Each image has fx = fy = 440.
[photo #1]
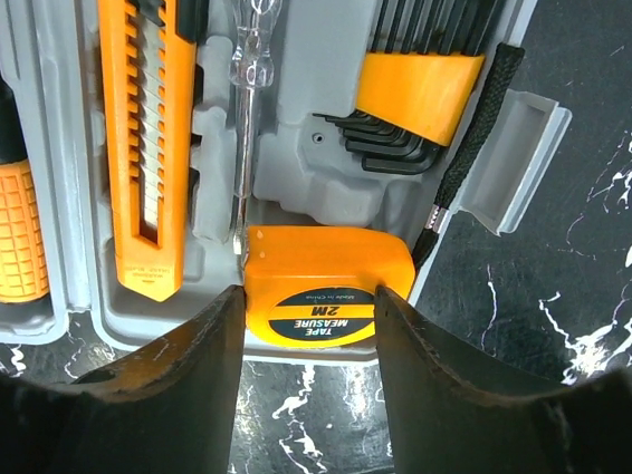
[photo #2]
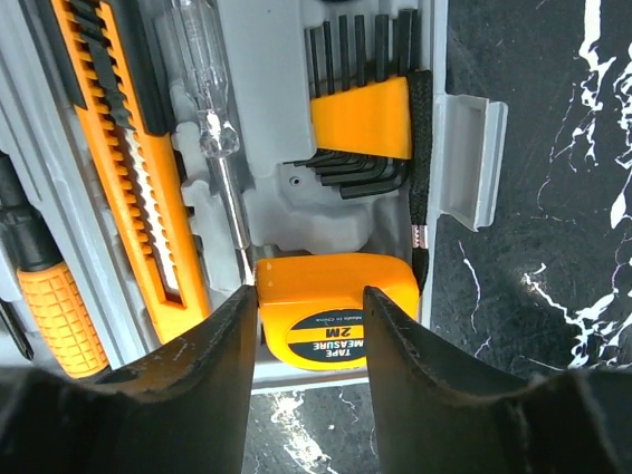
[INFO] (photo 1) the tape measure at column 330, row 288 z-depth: 5.8 inches
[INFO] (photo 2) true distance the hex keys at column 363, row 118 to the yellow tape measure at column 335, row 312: 2.7 inches
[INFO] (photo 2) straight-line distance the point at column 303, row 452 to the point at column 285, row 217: 6.1 inches
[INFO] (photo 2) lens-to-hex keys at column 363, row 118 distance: 5.9 inches
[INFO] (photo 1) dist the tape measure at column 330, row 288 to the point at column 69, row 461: 4.2 inches
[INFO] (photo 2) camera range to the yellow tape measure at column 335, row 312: 6.2 inches
